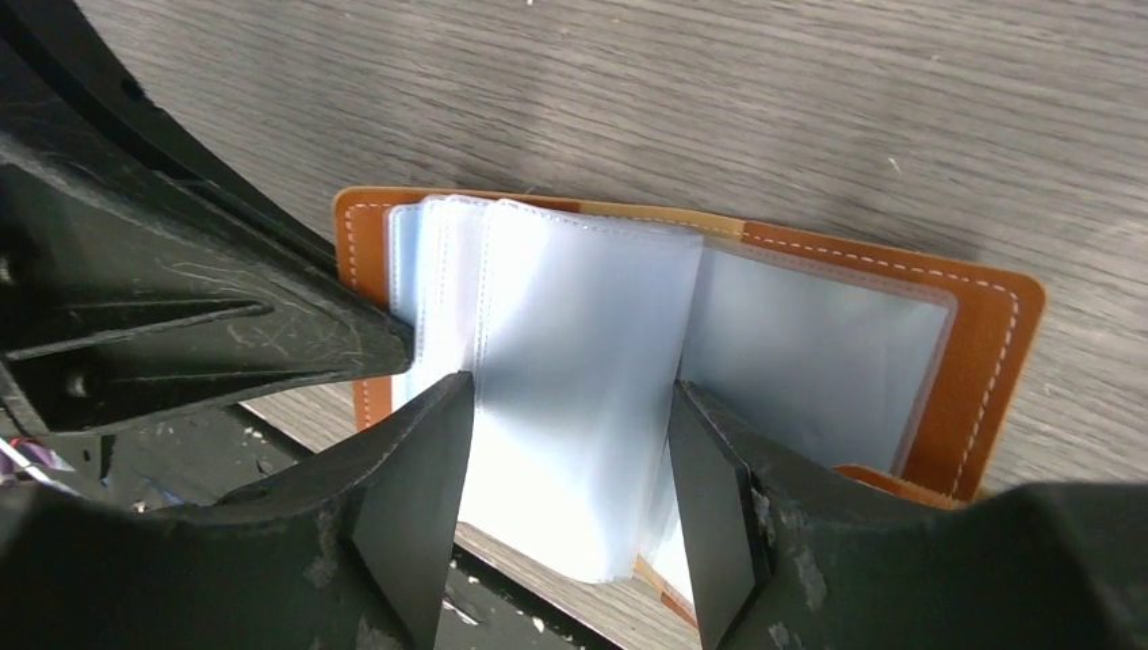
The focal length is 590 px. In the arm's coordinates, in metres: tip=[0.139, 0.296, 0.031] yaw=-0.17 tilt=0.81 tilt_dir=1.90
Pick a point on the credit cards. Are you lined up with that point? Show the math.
Credit cards: at (581, 310)
Spot straight below the gripper: (565, 393)
Offset right in the picture ≈ 0.009 m
Offset up in the picture ≈ 0.023 m
Picture right, in the arm's axes = (cos(yaw), sin(yaw)) = (cos(-0.17), sin(-0.17)) = (0.986, -0.169)
Picture up, in the arm's axes = (-sin(yaw), cos(yaw)) = (0.169, 0.986)
Move = offset right × picture right + offset up × picture up = 0.009 × (0.986, -0.169) + 0.023 × (0.169, 0.986) = (0.013, 0.021) m
New position = tip + move = (0.139, 0.296) + (0.013, 0.021) = (0.152, 0.317) m
Distance to move = √(0.013² + 0.021²) = 0.025 m
Lined up (within 0.02 m)? 0.025 ≥ 0.02, so no
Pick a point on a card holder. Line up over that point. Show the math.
Card holder: at (995, 339)
Spot straight below the gripper: (565, 393)
Offset right in the picture ≈ 0.089 m
Offset up in the picture ≈ 0.022 m
Picture right, in the arm's axes = (cos(yaw), sin(yaw)) = (cos(-0.17), sin(-0.17)) = (0.986, -0.169)
Picture up, in the arm's axes = (-sin(yaw), cos(yaw)) = (0.169, 0.986)
Move = offset right × picture right + offset up × picture up = 0.089 × (0.986, -0.169) + 0.022 × (0.169, 0.986) = (0.091, 0.007) m
New position = tip + move = (0.139, 0.296) + (0.091, 0.007) = (0.230, 0.303) m
Distance to move = √(0.091² + 0.007²) = 0.091 m
Lined up already (within 0.02 m)? 0.091 ≥ 0.02, so no
